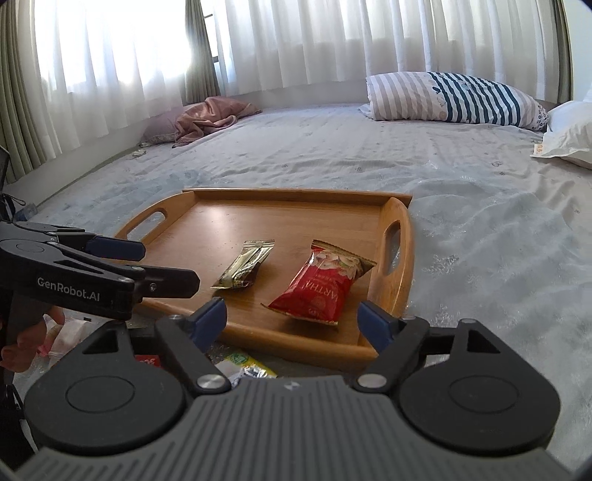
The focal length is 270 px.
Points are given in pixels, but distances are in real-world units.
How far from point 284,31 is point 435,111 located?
3.445 feet

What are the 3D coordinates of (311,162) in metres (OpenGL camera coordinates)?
(0.040, 0.150, -0.557)

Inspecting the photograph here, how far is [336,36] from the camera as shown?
1278 mm

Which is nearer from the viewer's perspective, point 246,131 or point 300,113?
point 246,131

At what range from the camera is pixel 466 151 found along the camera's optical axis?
0.601 m

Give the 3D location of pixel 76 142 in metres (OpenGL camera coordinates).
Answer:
(-0.955, 0.414, -0.895)

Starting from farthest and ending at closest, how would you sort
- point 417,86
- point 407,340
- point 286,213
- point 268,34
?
point 268,34 > point 417,86 > point 286,213 > point 407,340

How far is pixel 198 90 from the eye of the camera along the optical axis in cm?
150.4

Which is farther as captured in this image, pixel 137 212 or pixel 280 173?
pixel 280 173

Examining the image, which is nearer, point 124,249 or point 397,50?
point 124,249

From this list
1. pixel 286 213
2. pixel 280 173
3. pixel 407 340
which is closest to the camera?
pixel 407 340

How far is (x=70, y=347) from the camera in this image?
0.618 feet

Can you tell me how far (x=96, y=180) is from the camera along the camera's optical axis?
2.779 feet

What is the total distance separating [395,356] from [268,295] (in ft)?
0.623

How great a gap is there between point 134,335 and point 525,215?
0.453 m

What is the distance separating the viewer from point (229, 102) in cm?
144.1

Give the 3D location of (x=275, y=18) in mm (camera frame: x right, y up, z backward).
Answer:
(-105, 1311, -1290)

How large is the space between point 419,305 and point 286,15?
1749 mm

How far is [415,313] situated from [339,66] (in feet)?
5.194

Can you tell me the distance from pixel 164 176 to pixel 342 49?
4.380 ft

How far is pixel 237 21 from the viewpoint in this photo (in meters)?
1.357

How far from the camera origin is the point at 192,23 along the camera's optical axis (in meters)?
1.279

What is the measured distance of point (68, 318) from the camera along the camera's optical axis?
0.240 meters
